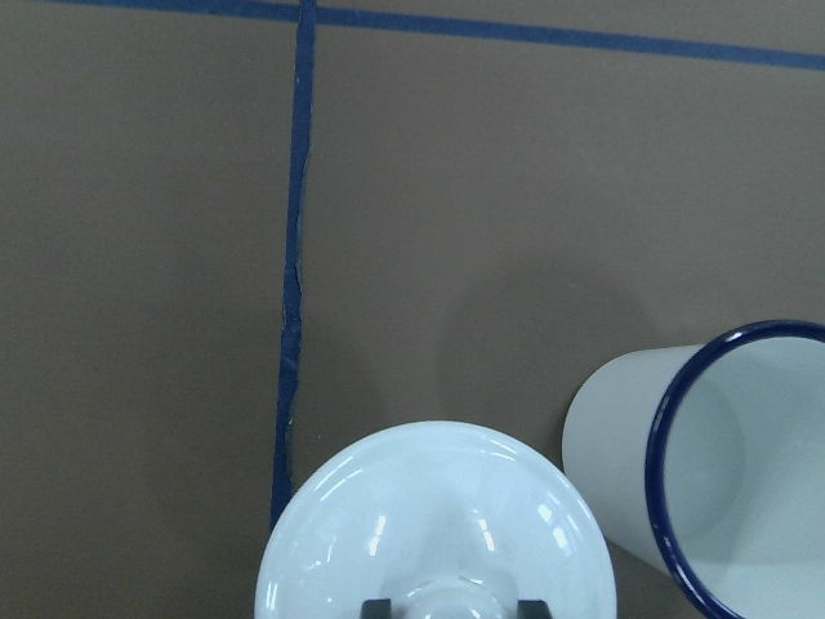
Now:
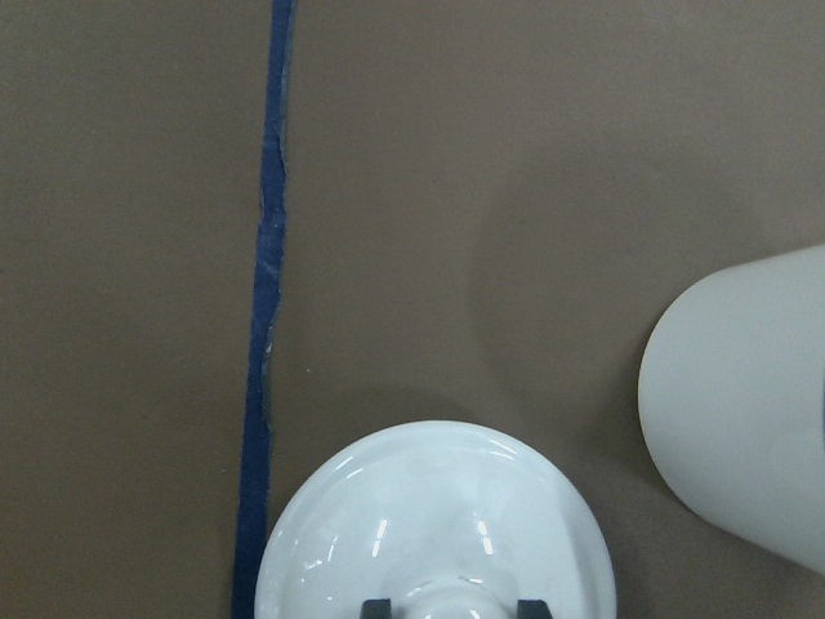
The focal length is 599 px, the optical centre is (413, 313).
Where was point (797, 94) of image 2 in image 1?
[679, 220]
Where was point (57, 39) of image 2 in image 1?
[134, 198]
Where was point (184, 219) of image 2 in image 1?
[228, 328]
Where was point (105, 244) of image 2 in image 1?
[170, 348]
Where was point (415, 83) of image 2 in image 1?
[394, 222]
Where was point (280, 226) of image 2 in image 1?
[297, 331]
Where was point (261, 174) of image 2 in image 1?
[282, 293]
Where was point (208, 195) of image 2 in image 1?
[244, 310]
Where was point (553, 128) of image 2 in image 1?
[496, 252]
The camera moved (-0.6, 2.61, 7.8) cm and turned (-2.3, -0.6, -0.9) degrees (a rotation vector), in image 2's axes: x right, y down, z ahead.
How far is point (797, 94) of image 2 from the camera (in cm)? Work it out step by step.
In image 1: (679, 220)
Lens distortion: small
Corrected for the turn = (679, 220) rotated by (2.3, 0.6, 0.9) degrees = (690, 199)
Parallax in x = 690 - 797 = -107 px
Pixels from centre = 690 - 413 = 277 px
Depth = (focal length * move right - pixels from centre * move ahead) / parallax = (599 * (-0.6) - 277 * 7.8) / (-107) = (-359.4 - 2160.6) / (-107) = -2520 / (-107) = 23.6 cm
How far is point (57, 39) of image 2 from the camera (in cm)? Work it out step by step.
In image 1: (134, 198)
Lens distortion: small
Corrected for the turn = (134, 198) rotated by (2.3, 0.6, 0.9) degrees = (141, 169)
Parallax in y = 169 - 39 = 130 px
Pixels from centre = 169 - 313 = -144 px
Depth = (focal length * move down - pixels from centre * move ahead) / parallax = (599 * 2.61 - (-144) * 7.8) / 130 = (1563.39 - (-1123.2)) / 130 = 2686.59 / 130 = 20.7 cm
